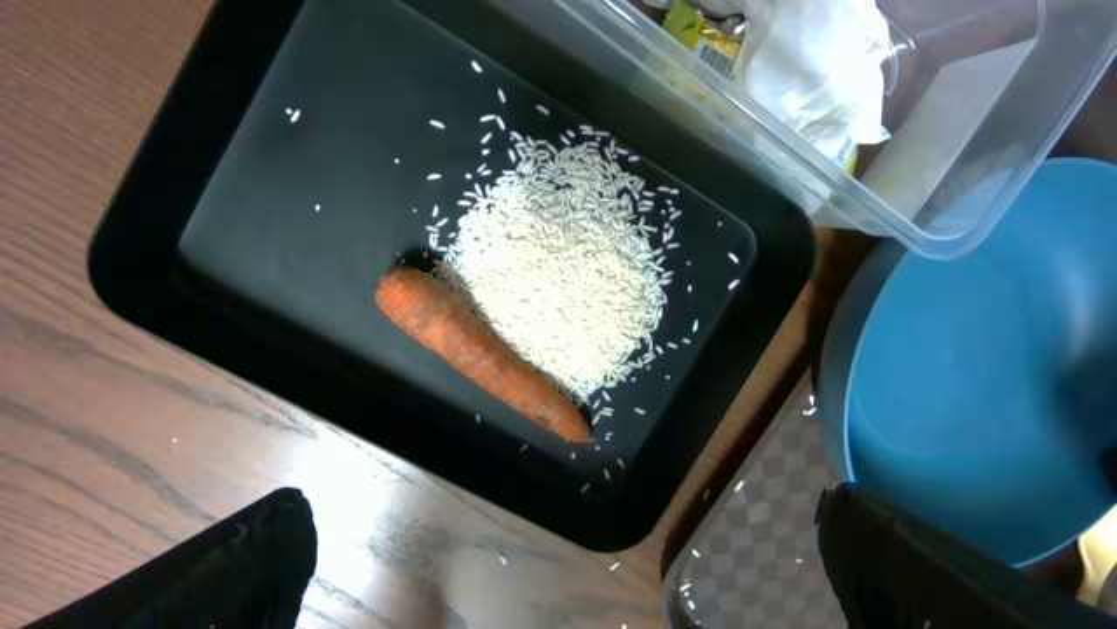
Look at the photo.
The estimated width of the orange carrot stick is 2.3 centimetres.
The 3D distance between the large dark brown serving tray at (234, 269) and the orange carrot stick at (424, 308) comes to 9.8 centimetres.
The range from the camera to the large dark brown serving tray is 26.8 centimetres.
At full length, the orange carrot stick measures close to 12.9 centimetres.
